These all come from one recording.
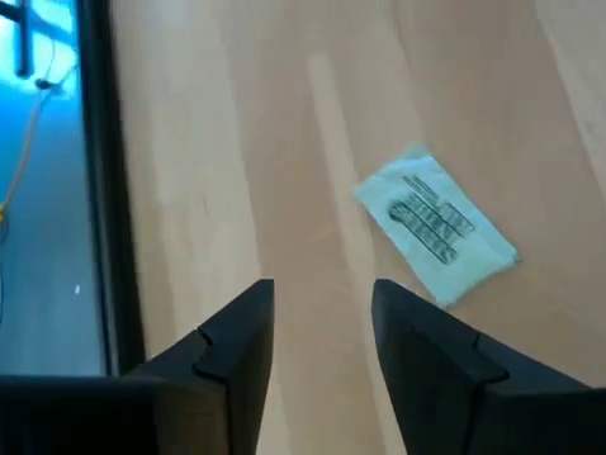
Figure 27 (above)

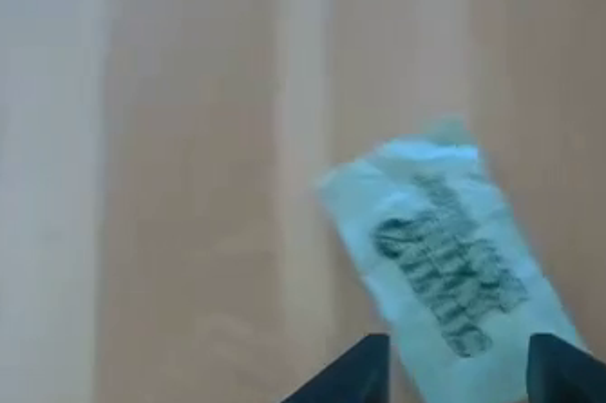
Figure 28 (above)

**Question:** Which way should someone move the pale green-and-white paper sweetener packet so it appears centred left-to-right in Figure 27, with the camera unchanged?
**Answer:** Left

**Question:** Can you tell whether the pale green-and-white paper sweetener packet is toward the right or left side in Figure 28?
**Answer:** Right

